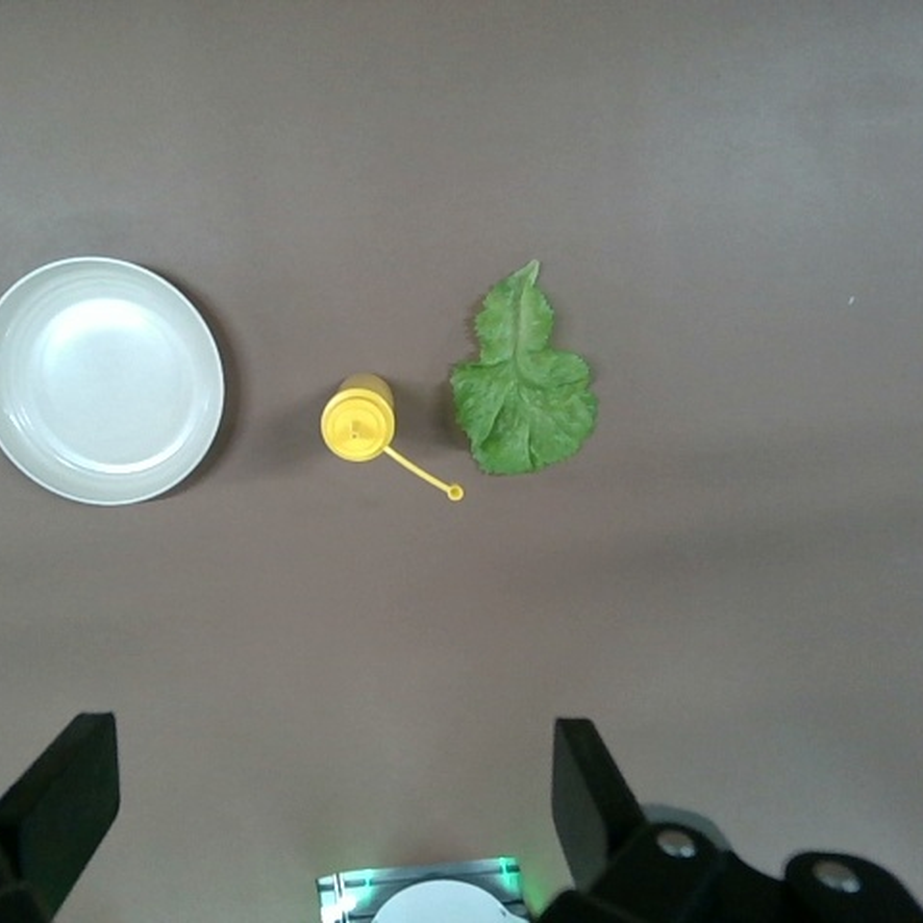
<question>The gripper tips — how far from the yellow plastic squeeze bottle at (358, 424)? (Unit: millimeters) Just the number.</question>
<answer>319</answer>
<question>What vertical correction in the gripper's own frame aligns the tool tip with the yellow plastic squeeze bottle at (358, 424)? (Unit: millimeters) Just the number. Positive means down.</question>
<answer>-49</answer>
